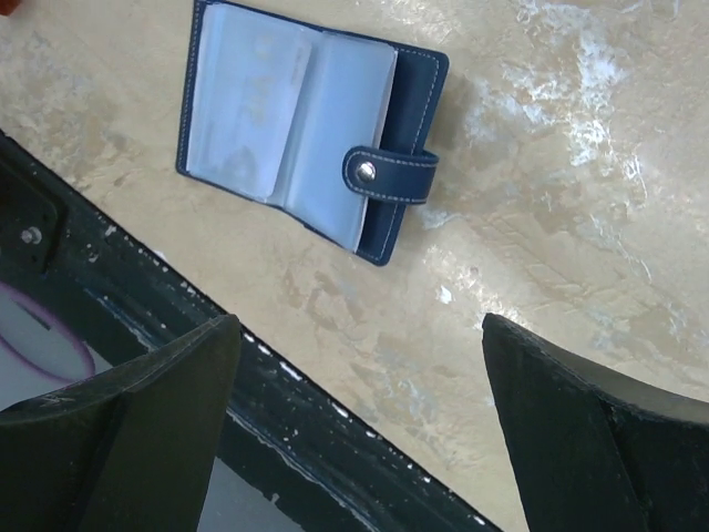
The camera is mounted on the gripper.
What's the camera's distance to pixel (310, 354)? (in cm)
29.1 cm

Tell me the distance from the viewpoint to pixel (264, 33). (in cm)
22.6 cm

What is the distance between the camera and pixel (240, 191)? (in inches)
10.1 in

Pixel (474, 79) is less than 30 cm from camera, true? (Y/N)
Y

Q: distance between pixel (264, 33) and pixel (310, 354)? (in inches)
7.5 in

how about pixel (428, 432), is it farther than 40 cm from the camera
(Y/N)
N

